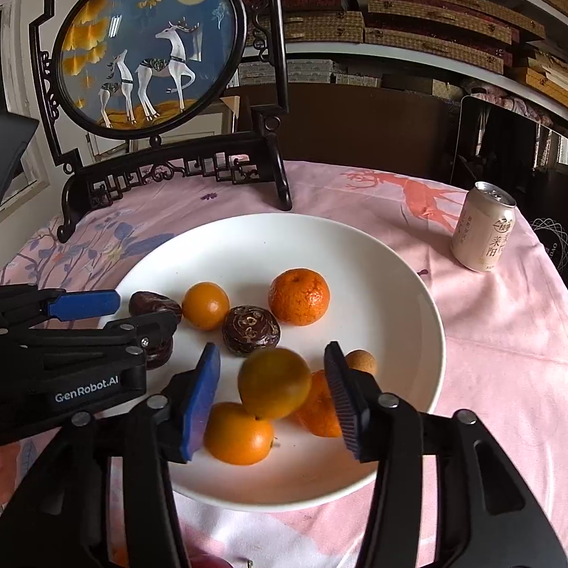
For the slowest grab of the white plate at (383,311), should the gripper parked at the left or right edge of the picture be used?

Left

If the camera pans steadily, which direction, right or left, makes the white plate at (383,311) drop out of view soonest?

Left

